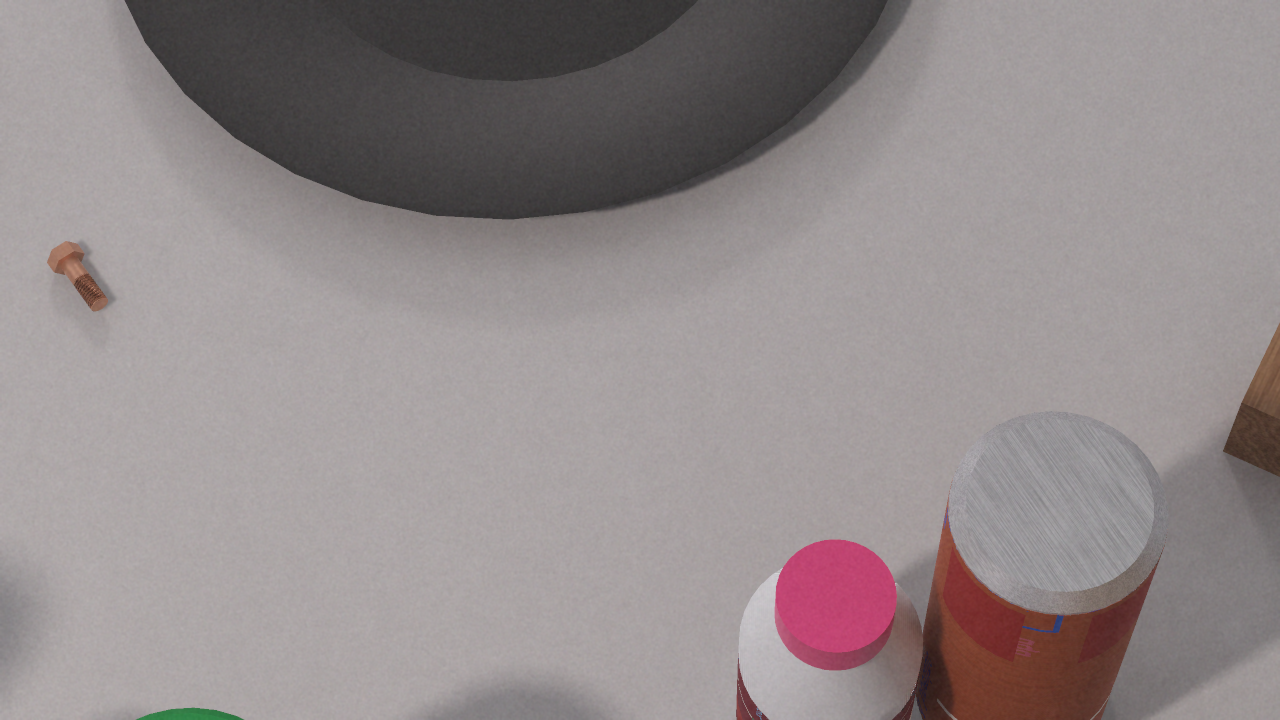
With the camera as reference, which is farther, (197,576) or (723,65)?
(723,65)

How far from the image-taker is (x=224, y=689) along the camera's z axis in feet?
2.789

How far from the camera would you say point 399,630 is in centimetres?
85.7

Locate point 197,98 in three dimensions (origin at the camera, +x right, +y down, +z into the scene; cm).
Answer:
(-13.4, -7.9, 91.6)

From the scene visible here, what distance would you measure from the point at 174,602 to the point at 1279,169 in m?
0.355

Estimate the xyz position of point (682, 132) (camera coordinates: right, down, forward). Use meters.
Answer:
(0.013, -0.069, 0.911)

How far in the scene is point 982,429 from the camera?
881 mm

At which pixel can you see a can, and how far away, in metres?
[1040, 571], 0.718 metres

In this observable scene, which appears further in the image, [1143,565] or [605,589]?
[605,589]

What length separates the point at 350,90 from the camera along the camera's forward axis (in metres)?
0.923

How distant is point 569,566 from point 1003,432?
0.573 ft

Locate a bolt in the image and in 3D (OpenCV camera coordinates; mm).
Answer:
[77,273], at (-168, -26, 900)

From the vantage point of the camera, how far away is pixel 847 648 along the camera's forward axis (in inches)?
29.15

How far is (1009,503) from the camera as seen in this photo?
2.380ft

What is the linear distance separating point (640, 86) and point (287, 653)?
206 mm

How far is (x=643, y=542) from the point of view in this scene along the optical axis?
86.7cm

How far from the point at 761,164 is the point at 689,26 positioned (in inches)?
2.02

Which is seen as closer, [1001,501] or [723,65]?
[1001,501]

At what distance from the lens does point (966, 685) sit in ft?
2.566
